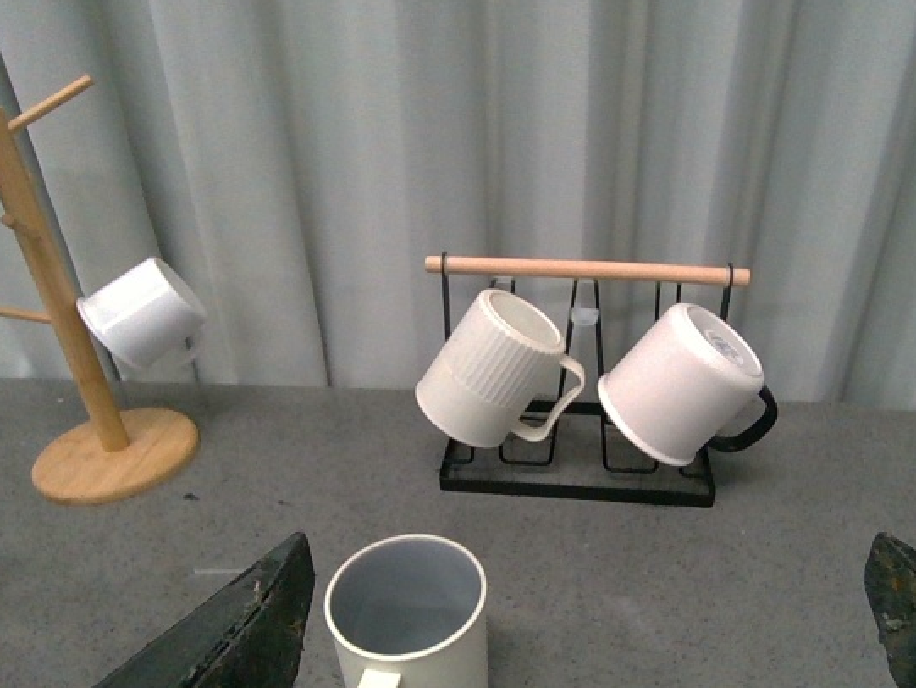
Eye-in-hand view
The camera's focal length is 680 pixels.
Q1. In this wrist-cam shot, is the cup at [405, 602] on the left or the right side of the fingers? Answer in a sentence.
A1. Compared with the jaws, the cup at [405, 602] is off to the left.

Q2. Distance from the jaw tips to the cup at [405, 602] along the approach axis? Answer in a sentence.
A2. The remaining forward travel before the fingers are even with the cup at [405, 602] is 21.1 cm.

